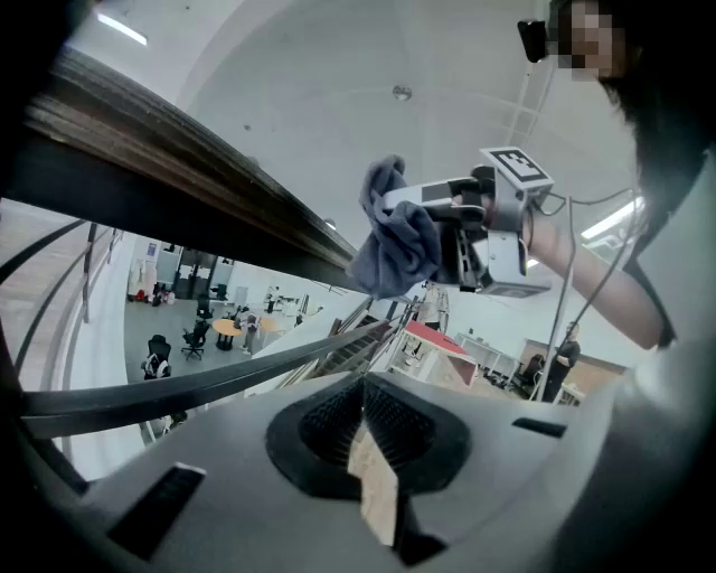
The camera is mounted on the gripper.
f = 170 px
- depth to pixel (453, 174): 2.80 meters.
- which nearer pixel (224, 349) or pixel (458, 200): Pixel (458, 200).
- pixel (393, 188) depth (from camera): 0.17 meters.
- Euclidean distance pixel (226, 354) to pixel (393, 188): 6.47 meters.
- pixel (430, 198) depth estimate: 0.15 meters.
- depth margin pixel (226, 354) over pixel (322, 335): 0.58 meters.
